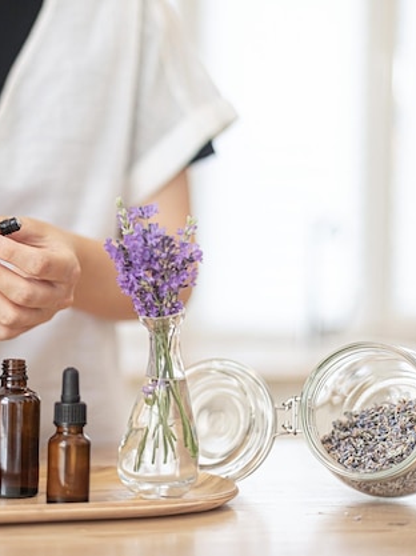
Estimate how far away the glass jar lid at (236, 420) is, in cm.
106.2
